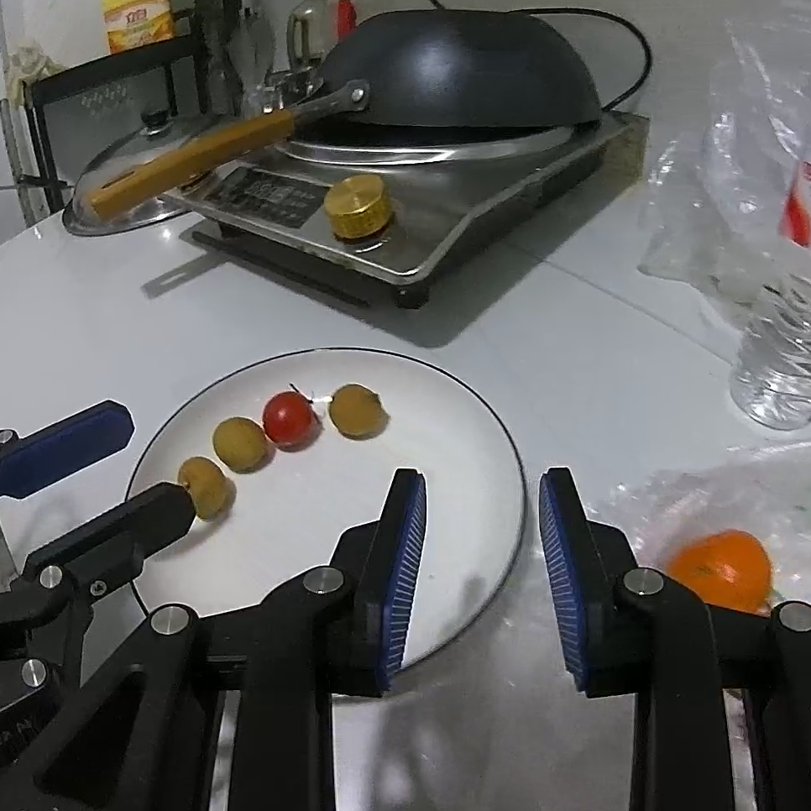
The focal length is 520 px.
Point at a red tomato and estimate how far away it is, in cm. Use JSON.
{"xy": [290, 421], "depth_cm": 23.4}
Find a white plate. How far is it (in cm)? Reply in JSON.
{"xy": [290, 511], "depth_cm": 21.6}
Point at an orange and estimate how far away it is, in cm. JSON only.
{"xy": [729, 568], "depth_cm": 16.1}
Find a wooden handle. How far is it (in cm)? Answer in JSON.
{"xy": [178, 167], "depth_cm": 32.3}
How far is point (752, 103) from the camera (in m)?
0.276
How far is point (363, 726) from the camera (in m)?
0.147
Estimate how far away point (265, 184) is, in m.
0.357
